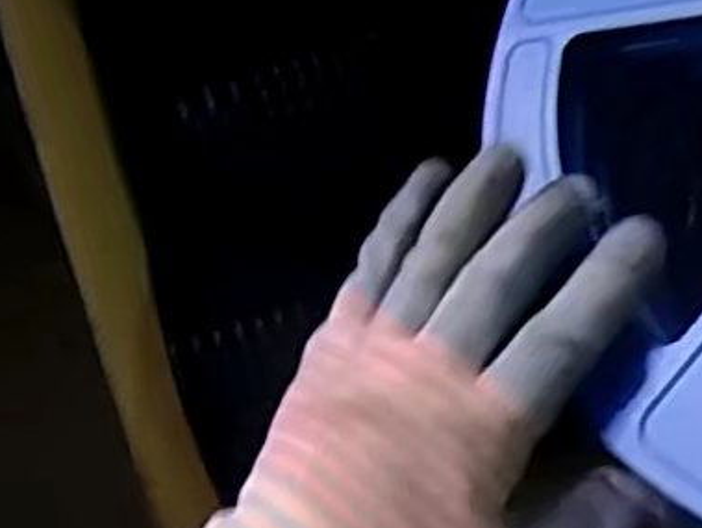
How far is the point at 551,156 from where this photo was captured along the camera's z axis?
0.37 m

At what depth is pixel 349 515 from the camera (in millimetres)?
313

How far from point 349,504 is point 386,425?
2.6 cm

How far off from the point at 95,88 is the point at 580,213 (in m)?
0.62

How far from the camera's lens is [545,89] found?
37.8 cm

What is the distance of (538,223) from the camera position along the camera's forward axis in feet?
1.09

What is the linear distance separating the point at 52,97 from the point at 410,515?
0.47 m

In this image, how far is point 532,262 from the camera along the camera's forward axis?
32.7 cm

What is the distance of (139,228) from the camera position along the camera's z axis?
0.91m

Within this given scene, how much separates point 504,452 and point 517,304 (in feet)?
0.15

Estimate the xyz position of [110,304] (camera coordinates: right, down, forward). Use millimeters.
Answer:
(-156, 26, 695)

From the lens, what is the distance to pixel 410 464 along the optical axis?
309 mm

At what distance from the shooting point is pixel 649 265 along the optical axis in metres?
0.31

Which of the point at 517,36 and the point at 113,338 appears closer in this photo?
the point at 517,36

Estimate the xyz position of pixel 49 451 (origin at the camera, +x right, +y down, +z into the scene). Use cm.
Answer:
(-42.1, 26.1, 149.6)

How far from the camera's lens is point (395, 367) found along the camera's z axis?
317 millimetres

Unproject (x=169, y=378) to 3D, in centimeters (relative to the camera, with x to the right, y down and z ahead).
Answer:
(-14.4, 9.1, 85.5)

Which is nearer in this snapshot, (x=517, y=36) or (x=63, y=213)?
(x=517, y=36)

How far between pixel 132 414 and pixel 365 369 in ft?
1.34

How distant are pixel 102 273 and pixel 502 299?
1.369 ft
